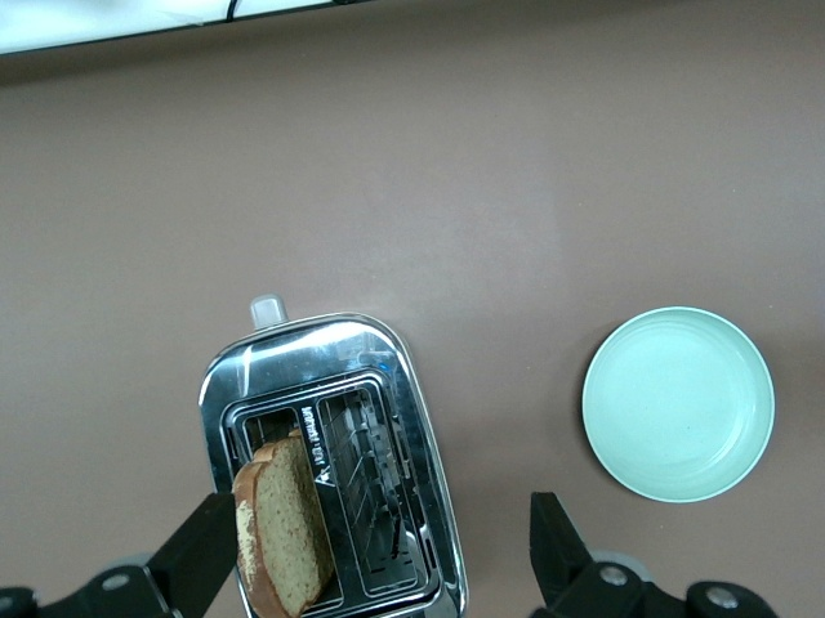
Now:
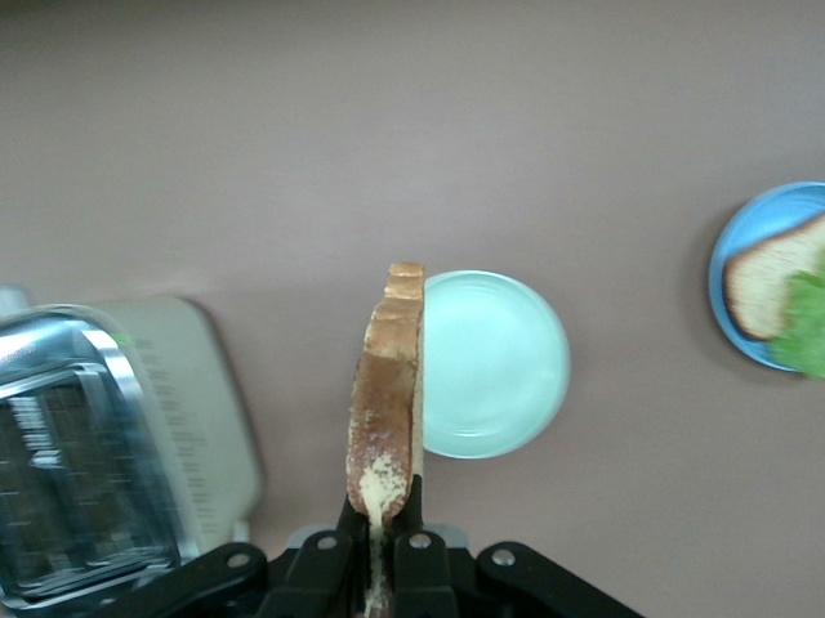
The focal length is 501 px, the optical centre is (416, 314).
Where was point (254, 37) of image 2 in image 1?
[469, 76]
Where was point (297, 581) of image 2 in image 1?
on the gripper
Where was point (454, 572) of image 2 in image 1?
on the gripper
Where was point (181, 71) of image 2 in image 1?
[396, 103]
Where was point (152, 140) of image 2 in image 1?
[363, 166]
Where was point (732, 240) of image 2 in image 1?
out of view
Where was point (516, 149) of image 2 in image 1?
[717, 192]
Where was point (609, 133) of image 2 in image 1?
[808, 180]
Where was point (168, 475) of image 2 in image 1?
[444, 499]
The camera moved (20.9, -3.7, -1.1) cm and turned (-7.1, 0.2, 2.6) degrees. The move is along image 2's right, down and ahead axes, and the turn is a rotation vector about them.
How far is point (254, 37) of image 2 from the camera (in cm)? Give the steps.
In image 1: (469, 76)
Lens distortion: small
With the camera's turn undone = (469, 76) rotated by (7.1, -0.2, -2.6) degrees = (458, -8)
Parallax in x = 458 - 254 = 204 px
Pixels from centre = 458 - 416 = 42 px
Depth = (focal length * move right - pixels from centre * move ahead) / parallax = (501 * 20.9 - 42 * (-1.1)) / 204 = (10470.9 - (-46.2)) / 204 = 10517.1 / 204 = 51.6 cm
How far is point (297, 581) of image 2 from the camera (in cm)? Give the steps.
In image 1: it moves with the camera, so can't triangulate
Depth by eye ≈ 9.7 cm
